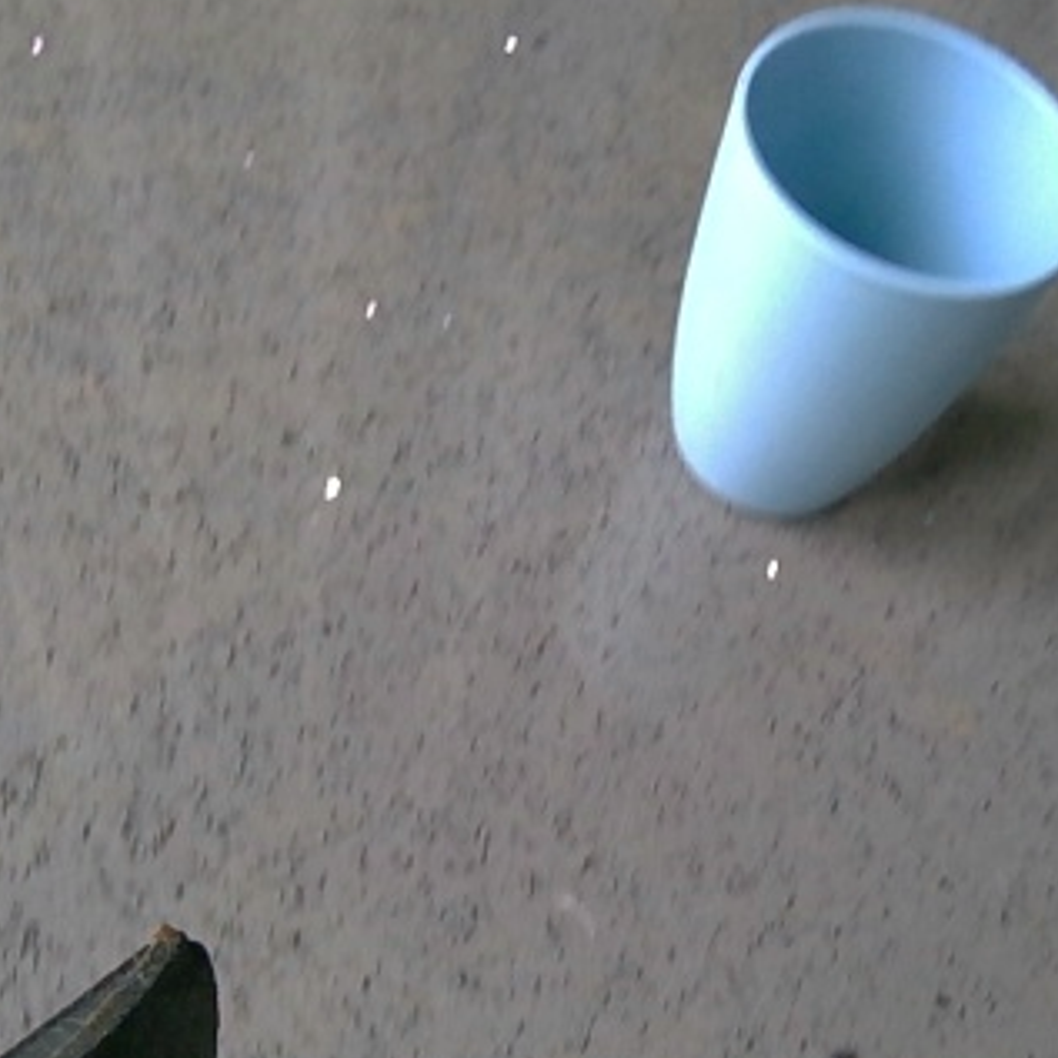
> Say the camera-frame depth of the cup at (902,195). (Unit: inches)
12.3
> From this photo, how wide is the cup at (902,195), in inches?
2.7
